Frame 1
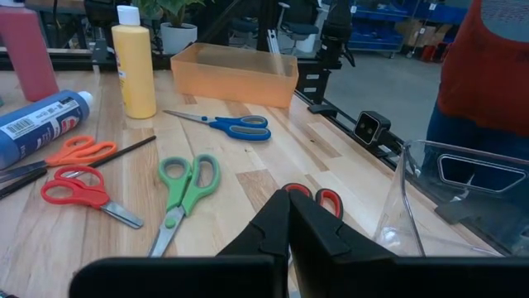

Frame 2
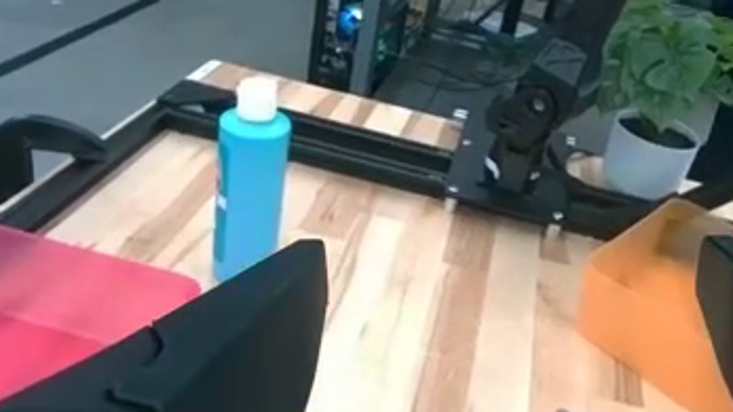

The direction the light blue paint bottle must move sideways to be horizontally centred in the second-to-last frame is right.
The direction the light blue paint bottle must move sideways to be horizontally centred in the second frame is right.
